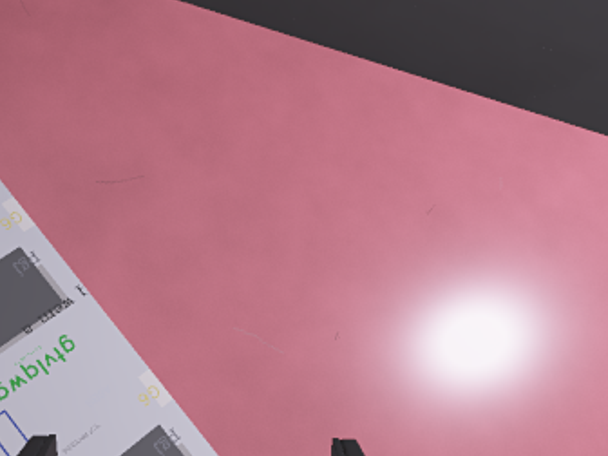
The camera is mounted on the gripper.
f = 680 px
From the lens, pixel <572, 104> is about 78 cm away.
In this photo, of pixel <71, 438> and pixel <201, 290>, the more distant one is pixel <201, 290>.
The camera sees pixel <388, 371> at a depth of 32 cm.
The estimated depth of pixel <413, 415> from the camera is 31 cm.
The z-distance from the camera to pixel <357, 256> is 34 cm.
